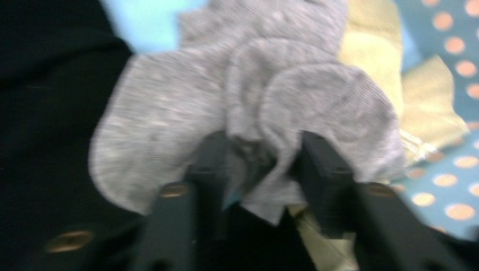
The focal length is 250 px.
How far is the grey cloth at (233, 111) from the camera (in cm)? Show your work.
Actual size ≈ 11.4 cm
Edges: (106, 111), (392, 111)
Size in the image = 392 − 106 = 286 px
Distance = focal length × actual size ÷ size in the image = 250 × 11.4 ÷ 286 = 10.0 cm
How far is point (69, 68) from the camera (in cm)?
9.6
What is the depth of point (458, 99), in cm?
14.8
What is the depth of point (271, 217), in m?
0.100
